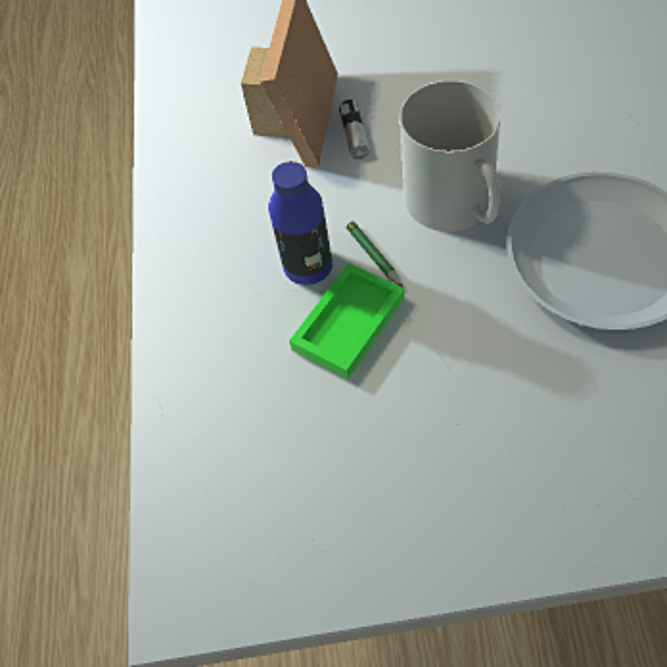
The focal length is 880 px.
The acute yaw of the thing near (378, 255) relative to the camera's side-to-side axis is 58°.
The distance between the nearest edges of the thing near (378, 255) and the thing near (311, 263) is 2.9 cm.
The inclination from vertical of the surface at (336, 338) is 90°.
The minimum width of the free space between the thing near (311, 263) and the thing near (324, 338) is 1.7 cm.
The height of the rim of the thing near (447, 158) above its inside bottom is 10.6 cm.
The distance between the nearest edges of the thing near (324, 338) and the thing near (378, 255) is 0.6 cm.
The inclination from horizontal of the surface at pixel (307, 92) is 76°.
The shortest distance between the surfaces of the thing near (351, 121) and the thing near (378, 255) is 8.9 cm.
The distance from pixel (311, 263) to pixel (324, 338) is 7.3 cm.
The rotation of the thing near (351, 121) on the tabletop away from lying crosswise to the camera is 80°.
